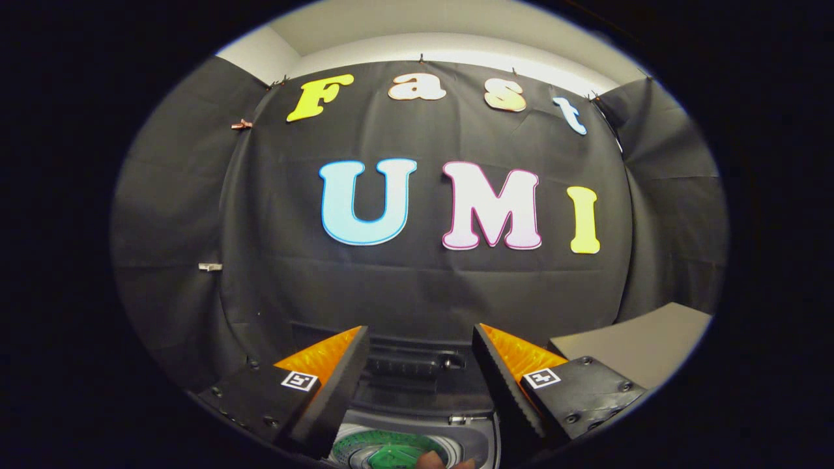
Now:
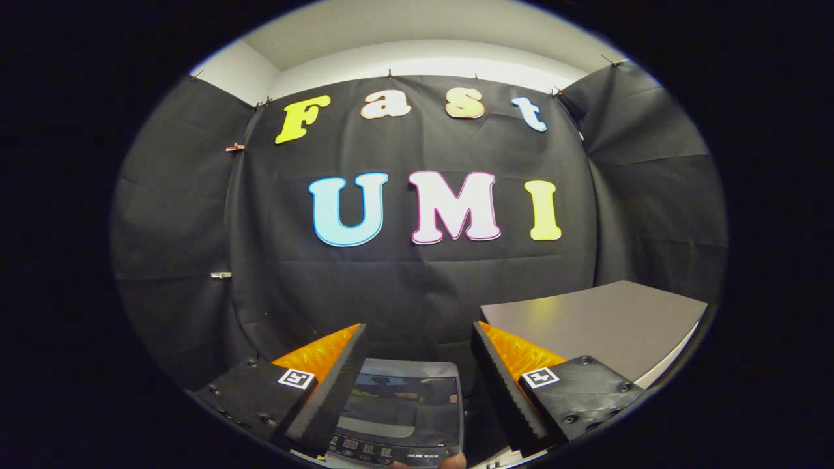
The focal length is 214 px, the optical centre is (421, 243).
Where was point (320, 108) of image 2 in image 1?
[342, 86]
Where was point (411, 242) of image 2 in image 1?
[441, 246]
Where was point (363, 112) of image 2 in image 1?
[391, 92]
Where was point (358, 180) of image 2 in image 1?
[380, 165]
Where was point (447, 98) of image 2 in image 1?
[486, 87]
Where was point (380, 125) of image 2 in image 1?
[409, 108]
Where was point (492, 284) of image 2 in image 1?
[525, 300]
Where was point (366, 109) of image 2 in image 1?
[394, 90]
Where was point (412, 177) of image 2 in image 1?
[446, 167]
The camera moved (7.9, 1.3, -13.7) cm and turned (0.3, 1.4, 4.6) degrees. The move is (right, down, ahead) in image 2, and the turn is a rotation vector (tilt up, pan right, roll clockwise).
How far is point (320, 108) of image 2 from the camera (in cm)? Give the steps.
Same point in image 1: (342, 86)
Lens distortion: too large to triangulate
Depth ~ 77.0 cm
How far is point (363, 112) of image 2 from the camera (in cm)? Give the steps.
Same point in image 1: (391, 92)
Lens distortion: too large to triangulate
Depth ~ 78.6 cm
